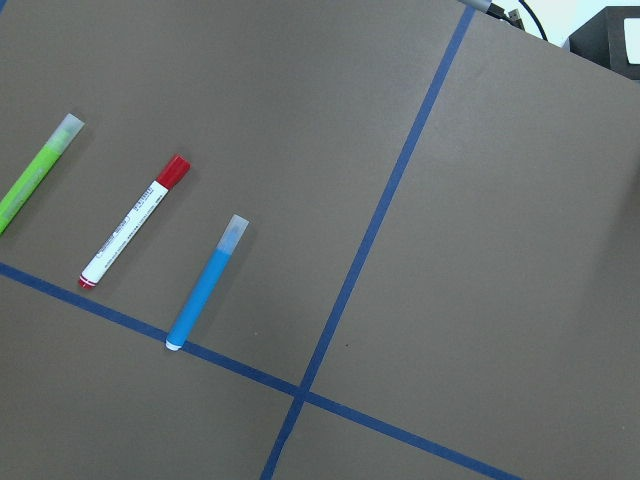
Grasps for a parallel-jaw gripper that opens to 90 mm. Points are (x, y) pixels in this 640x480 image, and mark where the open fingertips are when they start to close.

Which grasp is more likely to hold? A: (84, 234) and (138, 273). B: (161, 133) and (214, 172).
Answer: A

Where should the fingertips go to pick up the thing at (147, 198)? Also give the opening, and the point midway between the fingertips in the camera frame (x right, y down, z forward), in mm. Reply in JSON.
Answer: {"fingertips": [[119, 210], [151, 234]], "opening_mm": 36, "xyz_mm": [-167, -14, 419]}

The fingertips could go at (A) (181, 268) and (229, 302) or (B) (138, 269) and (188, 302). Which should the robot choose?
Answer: A

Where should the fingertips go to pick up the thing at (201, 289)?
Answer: [[189, 272], [225, 291]]

